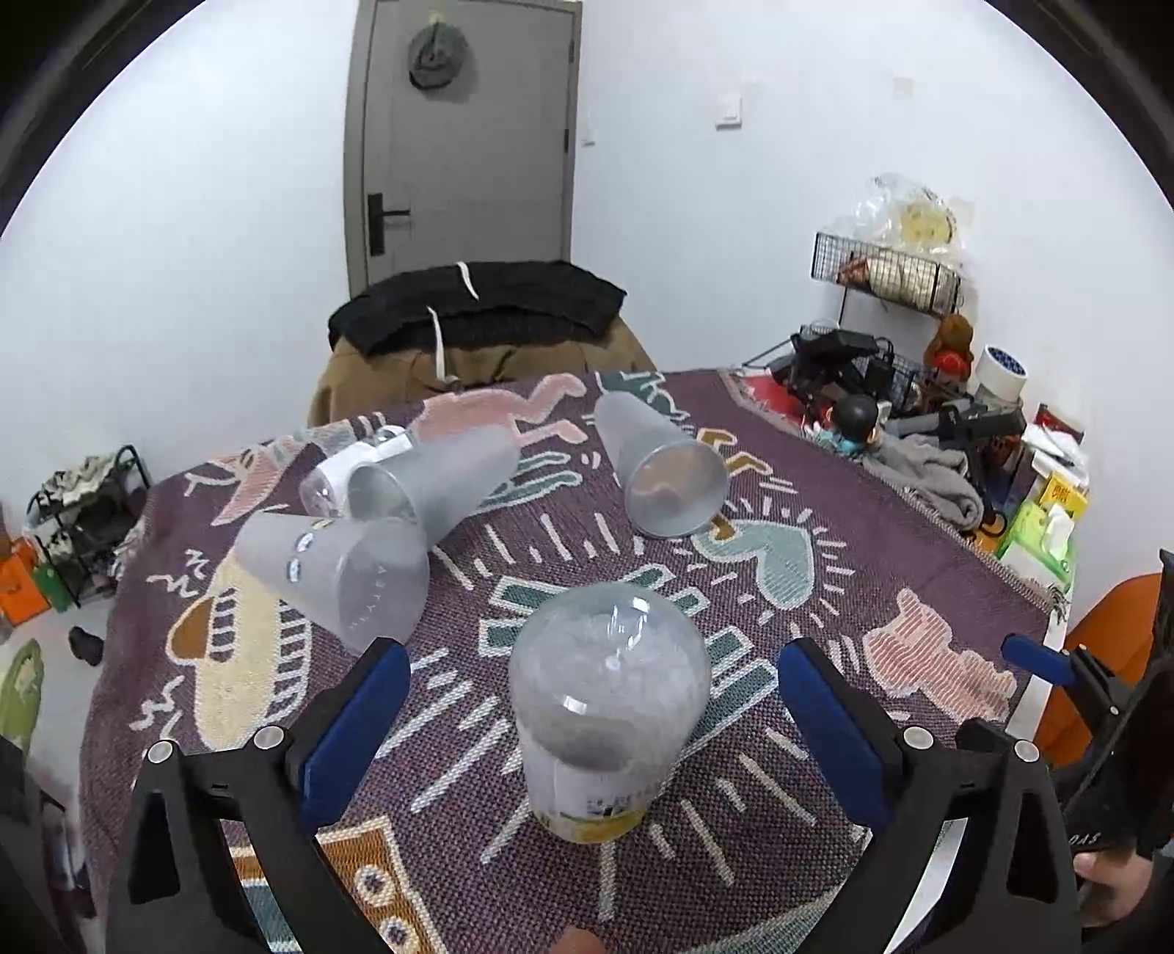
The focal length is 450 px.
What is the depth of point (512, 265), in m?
0.696
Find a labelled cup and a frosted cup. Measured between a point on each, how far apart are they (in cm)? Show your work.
Labelled cup: at (438, 481), depth ~ 31.7 cm
Frosted cup: at (674, 478), depth ~ 34.3 cm
Difference across the image ~ 17.6 cm
Depth difference = 34.3 - 31.7 = 2.6 cm
Distance = sqrt(difference across the image**2 + depth difference**2) = sqrt(17.6**2 + 2.6**2) = 17.8 cm
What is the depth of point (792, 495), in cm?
43.2
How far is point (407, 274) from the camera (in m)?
0.642
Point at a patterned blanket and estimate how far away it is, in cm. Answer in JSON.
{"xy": [743, 849], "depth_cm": 17.2}
